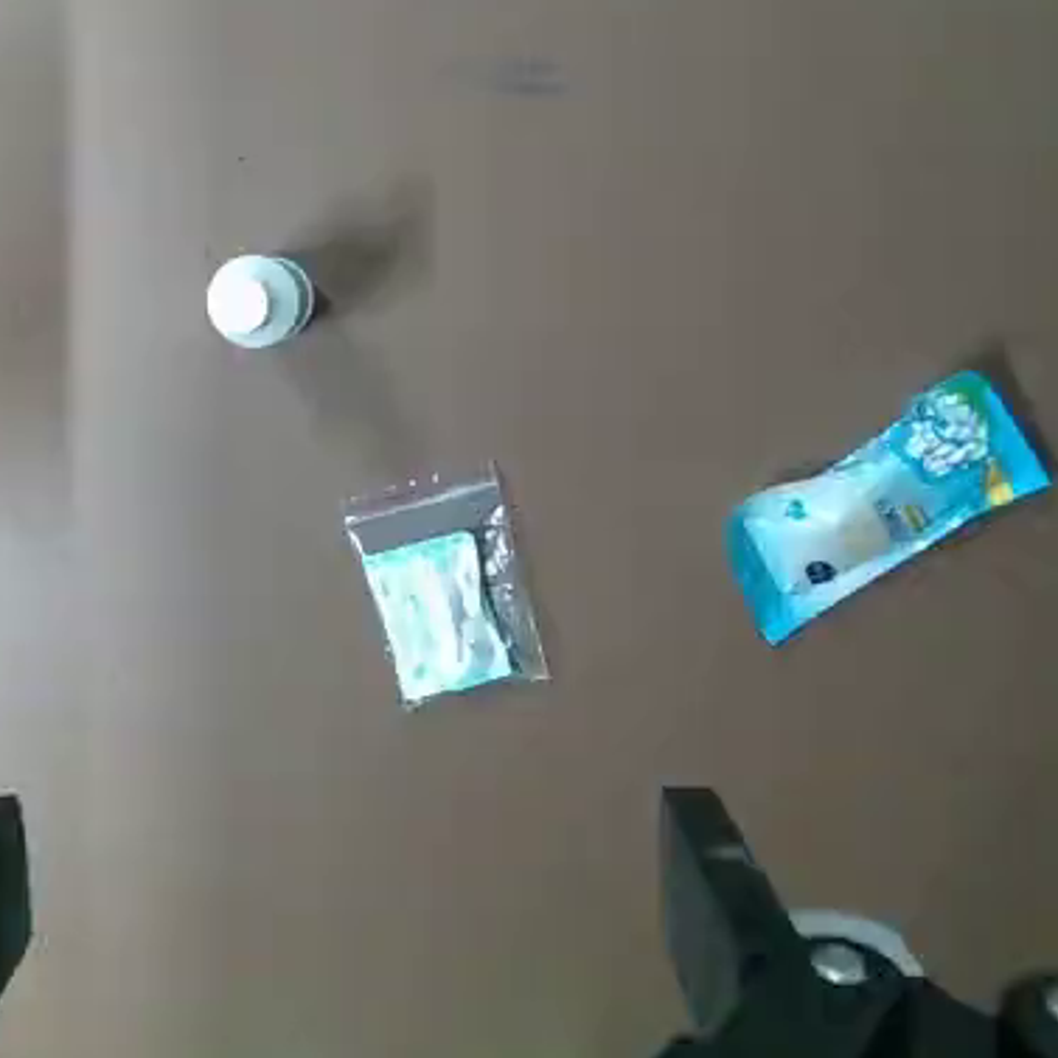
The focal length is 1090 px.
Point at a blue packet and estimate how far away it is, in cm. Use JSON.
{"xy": [809, 540], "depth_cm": 59.7}
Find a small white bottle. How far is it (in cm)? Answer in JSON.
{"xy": [259, 296], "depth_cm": 50.7}
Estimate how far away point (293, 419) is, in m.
0.611
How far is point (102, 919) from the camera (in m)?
0.659
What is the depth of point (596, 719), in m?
0.625
